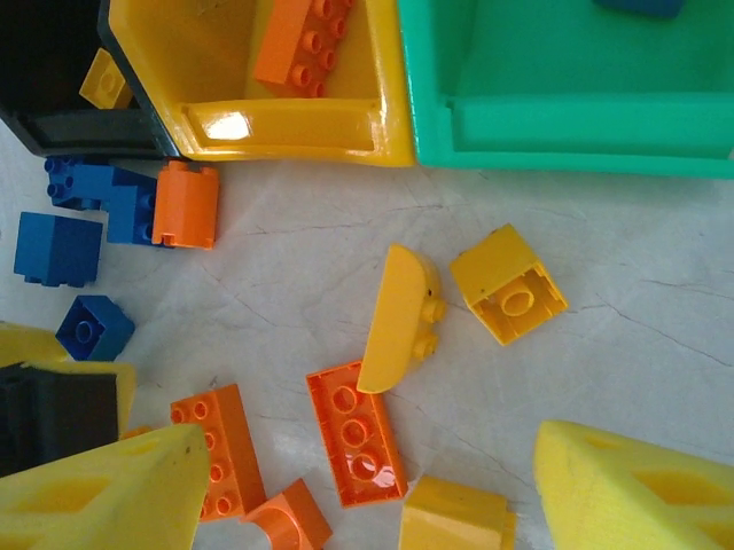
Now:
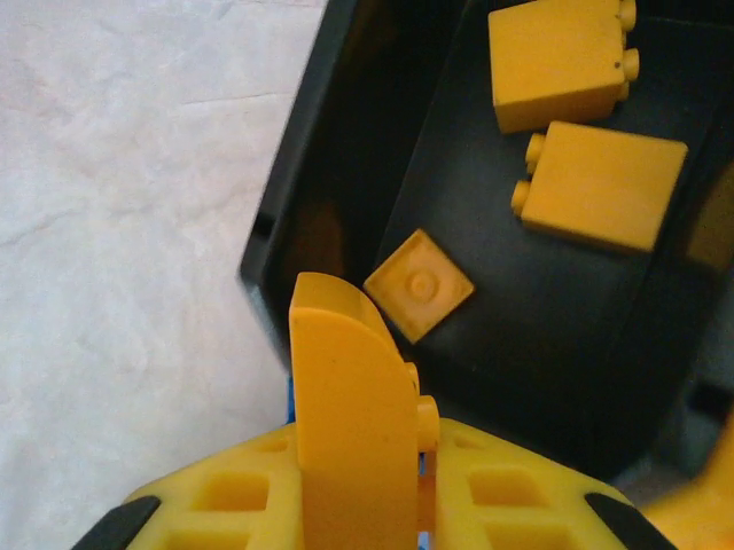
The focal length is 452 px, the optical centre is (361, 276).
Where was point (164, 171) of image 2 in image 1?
out of view
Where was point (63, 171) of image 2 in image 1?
out of view
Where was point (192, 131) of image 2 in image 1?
out of view
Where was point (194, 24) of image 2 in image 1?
out of view
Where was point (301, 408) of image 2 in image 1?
moved
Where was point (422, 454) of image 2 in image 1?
on the gripper
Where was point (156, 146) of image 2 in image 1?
out of view
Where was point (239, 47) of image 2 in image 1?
out of view
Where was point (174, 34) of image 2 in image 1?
out of view
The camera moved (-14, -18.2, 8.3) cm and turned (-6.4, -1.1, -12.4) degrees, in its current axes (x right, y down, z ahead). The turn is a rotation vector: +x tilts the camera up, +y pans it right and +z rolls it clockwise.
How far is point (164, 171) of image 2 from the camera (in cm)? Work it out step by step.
Match in image 1: out of view, so can't triangulate
Depth ≈ 24.7 cm
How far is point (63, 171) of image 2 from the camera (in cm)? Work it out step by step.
Match in image 1: out of view, so can't triangulate
Depth ≈ 27.8 cm
